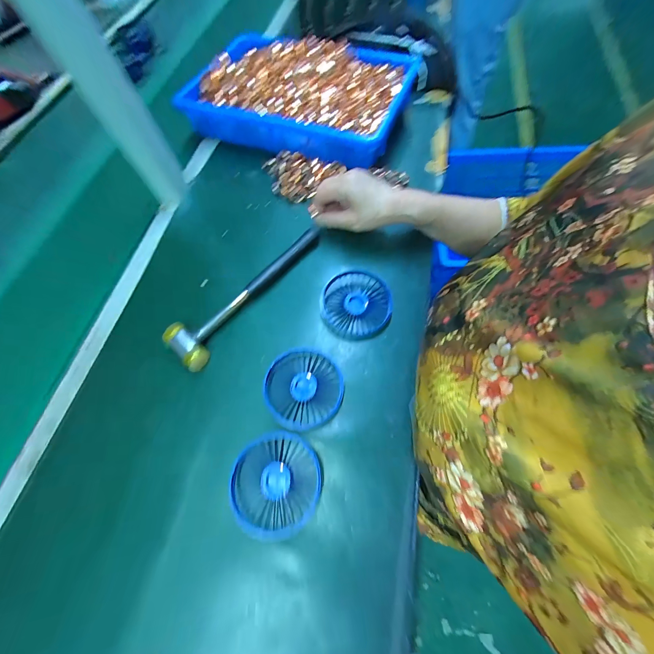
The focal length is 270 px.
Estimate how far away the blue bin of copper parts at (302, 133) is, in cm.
49.0
